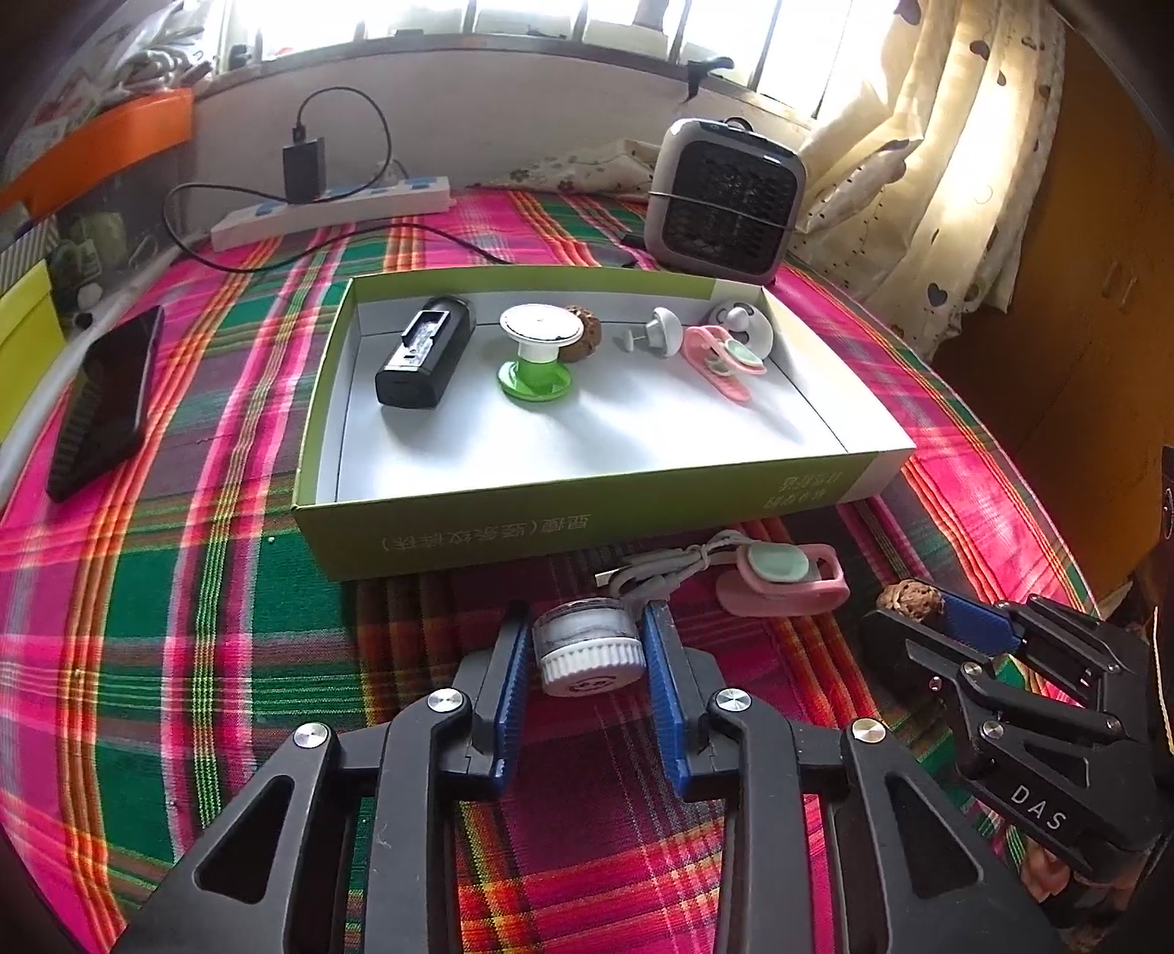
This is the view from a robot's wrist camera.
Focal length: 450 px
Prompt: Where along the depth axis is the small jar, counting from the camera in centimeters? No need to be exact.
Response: Around 10 cm.

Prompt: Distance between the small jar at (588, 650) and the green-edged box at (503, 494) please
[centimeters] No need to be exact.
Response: Estimated: 4 cm.

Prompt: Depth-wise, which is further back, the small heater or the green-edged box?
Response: The small heater is the farther one.

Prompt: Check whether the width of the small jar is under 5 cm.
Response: yes

